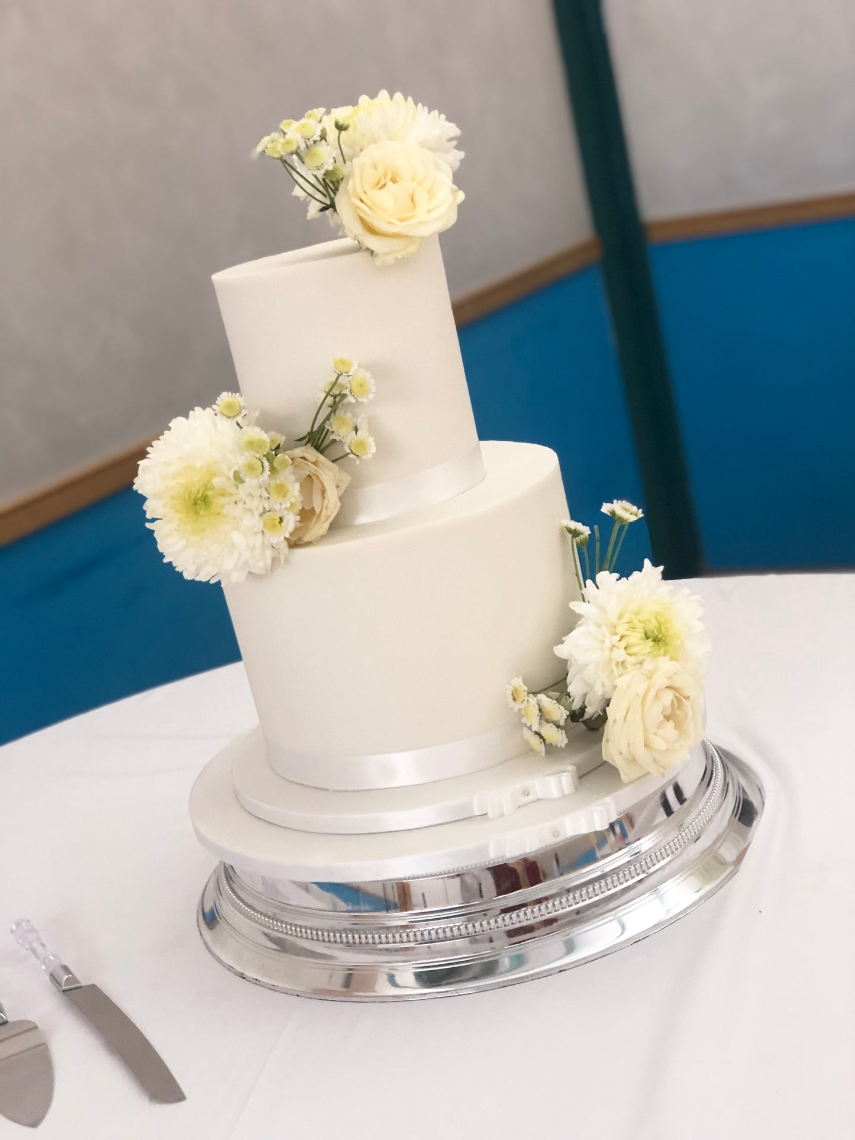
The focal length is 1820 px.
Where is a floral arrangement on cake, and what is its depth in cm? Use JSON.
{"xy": [623, 661], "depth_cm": 115.1}
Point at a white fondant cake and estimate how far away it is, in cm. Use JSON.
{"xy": [410, 575], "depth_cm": 118.0}
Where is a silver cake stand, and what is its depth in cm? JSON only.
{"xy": [483, 896], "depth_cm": 116.0}
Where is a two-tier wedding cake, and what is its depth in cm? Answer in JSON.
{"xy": [424, 626], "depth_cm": 119.2}
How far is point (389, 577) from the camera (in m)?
1.179
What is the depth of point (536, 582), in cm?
122.7
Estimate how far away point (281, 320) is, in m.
1.196
